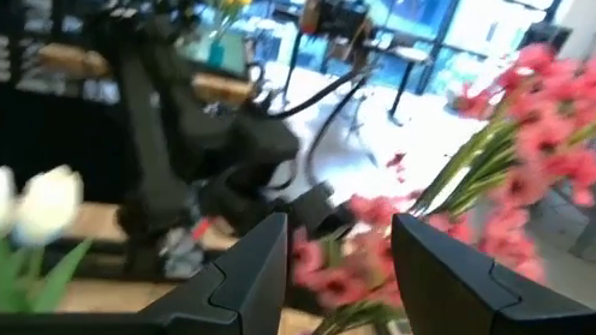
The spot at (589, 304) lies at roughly 2.2 m from the camera.
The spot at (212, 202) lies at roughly 0.4 m from the camera.
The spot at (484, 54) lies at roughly 4.5 m from the camera.
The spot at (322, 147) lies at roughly 3.3 m from the camera.
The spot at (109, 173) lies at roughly 1.7 m from the camera.
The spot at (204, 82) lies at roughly 1.5 m from the camera.
